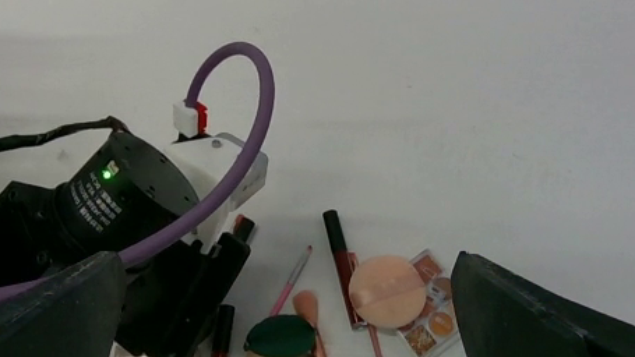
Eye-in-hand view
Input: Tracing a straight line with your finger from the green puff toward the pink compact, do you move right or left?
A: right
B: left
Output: A: right
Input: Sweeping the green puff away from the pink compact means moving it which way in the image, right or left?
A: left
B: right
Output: A: left
